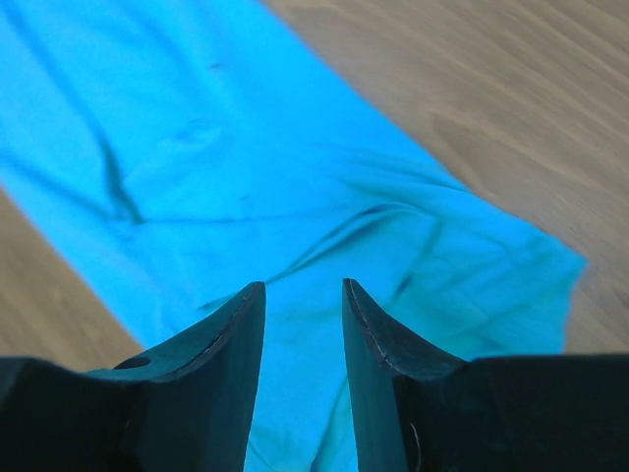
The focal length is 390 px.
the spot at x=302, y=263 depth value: 24 centimeters
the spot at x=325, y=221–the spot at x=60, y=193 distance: 21 centimeters
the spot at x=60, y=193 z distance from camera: 30 centimeters
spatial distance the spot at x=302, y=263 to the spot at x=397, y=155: 8 centimeters
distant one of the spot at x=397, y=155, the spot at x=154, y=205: The spot at x=154, y=205
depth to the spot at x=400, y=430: 6 centimeters
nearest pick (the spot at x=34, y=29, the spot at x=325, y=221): The spot at x=325, y=221
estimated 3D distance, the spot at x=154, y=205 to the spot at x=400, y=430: 25 centimeters
